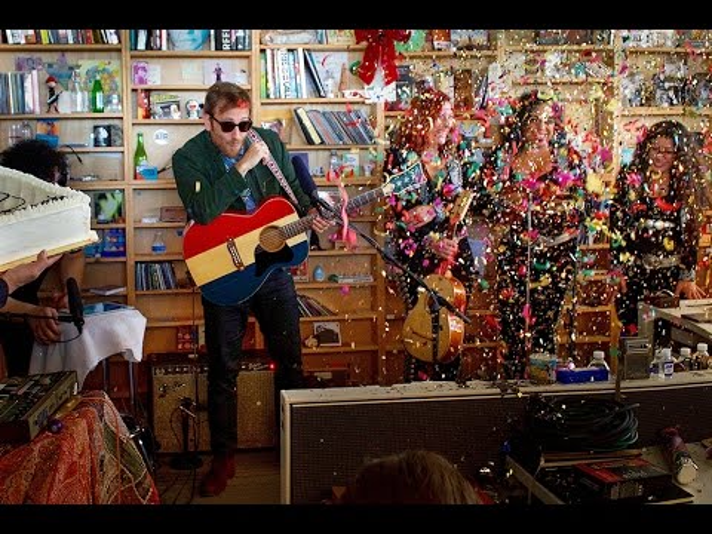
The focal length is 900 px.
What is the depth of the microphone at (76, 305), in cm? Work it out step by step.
Edges: (73, 277), (79, 333)
Real size across the line of sight ~ 16.4 cm
Size in pixels = sqrt((79 - 73)**2 + (333 - 277)**2) = 56 px
Distance from the camera = focal length * real size / size in pixels = 900 * 16.4 / 56 = 263.6 cm
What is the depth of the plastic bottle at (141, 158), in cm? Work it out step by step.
Edges: (140, 132), (139, 178)
Real size across the line of sight ~ 25.5 cm
Size in pixels = sqrt((140 - 139)**2 + (178 - 132)**2) = 46 px
Distance from the camera = focal length * real size / size in pixels = 900 * 25.5 / 46 = 498.9 cm
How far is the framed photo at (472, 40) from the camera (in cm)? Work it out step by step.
Edges: (450, 40), (489, 40)
Real size across the line of sight ~ 22.8 cm
Size in pixels = 489 - 450 = 39 px
Distance from the camera = focal length * real size / size in pixels = 900 * 22.8 / 39 = 526.2 cm
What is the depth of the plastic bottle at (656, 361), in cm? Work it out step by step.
Edges: (657, 349), (658, 377)
Real size across the line of sight ~ 8.0 cm
Size in pixels = sqrt((658 - 657)**2 + (377 - 349)**2) = 28 px
Distance from the camera = focal length * real size / size in pixels = 900 * 8.0 / 28 = 257.1 cm
